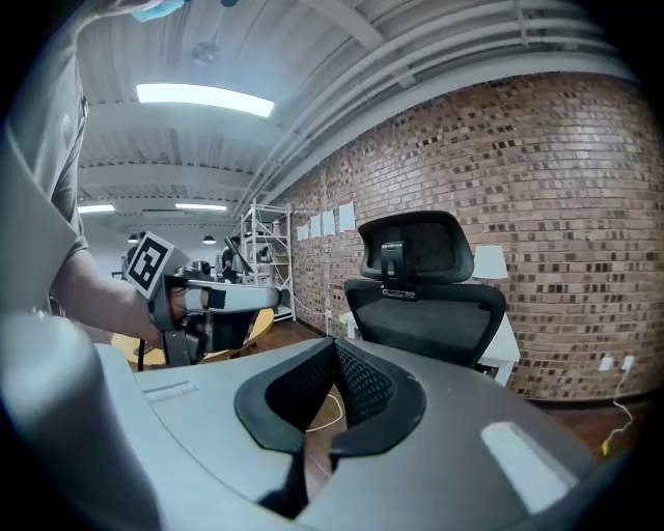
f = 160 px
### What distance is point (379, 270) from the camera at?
0.47 meters

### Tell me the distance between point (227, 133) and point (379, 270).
2.43 meters

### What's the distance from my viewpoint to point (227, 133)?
1.42 meters

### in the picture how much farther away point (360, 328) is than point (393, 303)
0.17 meters

